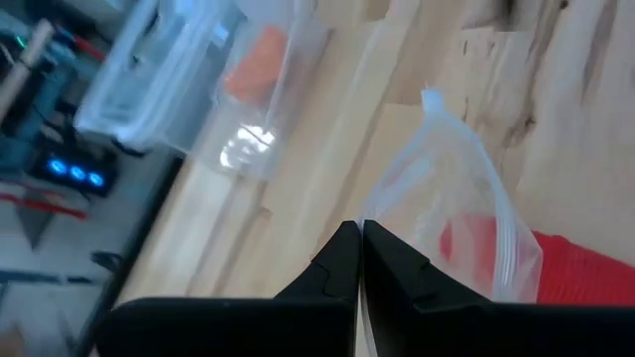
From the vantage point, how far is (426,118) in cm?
28.8

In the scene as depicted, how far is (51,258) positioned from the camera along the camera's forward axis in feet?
8.748

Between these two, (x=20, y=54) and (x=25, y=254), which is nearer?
(x=20, y=54)

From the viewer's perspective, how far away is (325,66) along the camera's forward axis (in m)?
0.395

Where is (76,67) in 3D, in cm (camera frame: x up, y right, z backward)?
(99.9, -213.8, -278.7)

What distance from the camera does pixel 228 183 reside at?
1.376ft

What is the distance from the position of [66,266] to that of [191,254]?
9.045ft

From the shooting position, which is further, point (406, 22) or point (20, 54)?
point (20, 54)

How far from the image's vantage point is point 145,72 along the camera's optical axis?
296 mm

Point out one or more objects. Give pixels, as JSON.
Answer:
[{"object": "crinkly clear plastic bag", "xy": [466, 207]}]

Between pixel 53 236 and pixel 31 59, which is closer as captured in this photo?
pixel 31 59

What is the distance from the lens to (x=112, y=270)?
0.472 m

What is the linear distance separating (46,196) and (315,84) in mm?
3132

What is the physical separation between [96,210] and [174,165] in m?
2.539

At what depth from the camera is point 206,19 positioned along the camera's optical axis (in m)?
0.268

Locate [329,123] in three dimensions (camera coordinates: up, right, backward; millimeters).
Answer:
(64, 11, -355)

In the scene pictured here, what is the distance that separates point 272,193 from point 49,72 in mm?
3235

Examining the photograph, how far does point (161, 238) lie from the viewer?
46.3 cm
